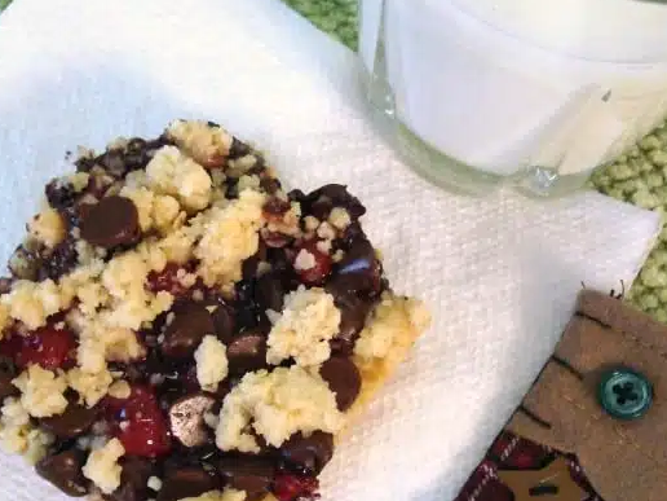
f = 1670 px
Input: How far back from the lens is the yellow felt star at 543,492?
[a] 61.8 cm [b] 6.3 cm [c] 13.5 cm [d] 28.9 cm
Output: d
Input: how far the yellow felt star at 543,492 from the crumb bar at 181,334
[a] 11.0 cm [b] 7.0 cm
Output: b
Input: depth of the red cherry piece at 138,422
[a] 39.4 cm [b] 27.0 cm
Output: b
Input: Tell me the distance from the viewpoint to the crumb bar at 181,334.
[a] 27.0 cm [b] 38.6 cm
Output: a
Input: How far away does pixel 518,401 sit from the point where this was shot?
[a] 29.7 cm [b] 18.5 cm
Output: a
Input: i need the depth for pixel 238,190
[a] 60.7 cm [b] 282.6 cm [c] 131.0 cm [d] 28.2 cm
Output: d
